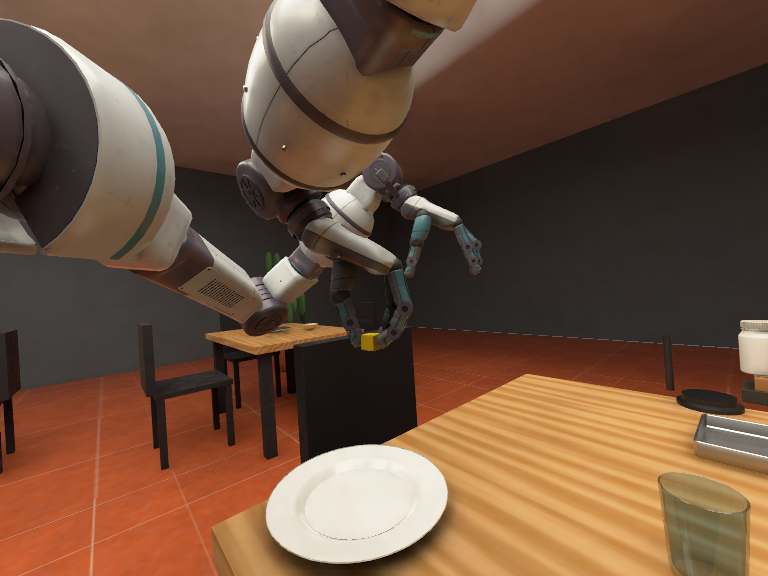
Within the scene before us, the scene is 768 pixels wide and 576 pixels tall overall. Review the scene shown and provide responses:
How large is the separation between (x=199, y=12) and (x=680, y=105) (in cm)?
586.1

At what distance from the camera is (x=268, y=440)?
2.071 meters

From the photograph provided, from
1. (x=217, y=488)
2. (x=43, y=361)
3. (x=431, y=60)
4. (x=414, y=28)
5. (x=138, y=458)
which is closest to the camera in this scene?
(x=414, y=28)

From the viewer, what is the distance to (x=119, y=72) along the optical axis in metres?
3.267

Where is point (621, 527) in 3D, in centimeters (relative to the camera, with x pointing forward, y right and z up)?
(39.6, 29.3, -29.6)

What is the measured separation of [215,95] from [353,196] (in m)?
4.105

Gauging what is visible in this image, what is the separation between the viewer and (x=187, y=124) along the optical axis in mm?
4310

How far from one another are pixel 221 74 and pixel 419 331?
5817 millimetres

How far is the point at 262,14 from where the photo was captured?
106.36 inches

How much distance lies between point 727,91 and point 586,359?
3.845m

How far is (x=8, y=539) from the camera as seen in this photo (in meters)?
1.493

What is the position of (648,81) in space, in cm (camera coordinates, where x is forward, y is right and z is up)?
(400.8, 330.2, 257.8)

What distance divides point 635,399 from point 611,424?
7.55 inches

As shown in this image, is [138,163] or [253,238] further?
[253,238]

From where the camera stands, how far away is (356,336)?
0.459 m

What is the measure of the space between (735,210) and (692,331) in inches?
64.29

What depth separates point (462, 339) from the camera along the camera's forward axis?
19.818 ft

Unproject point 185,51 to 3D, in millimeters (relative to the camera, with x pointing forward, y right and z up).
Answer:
(3048, -1885, 2246)

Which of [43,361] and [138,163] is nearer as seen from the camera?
[138,163]

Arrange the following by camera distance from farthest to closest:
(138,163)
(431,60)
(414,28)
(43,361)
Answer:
(43,361), (431,60), (138,163), (414,28)

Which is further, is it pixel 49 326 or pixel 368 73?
pixel 49 326

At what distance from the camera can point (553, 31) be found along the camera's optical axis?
10.150 feet

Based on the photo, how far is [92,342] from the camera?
4796 millimetres
